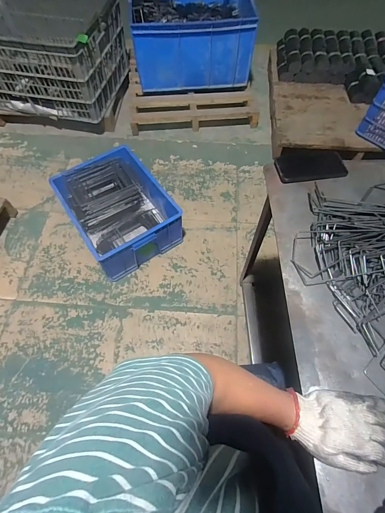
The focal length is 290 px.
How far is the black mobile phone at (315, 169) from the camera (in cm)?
70.4
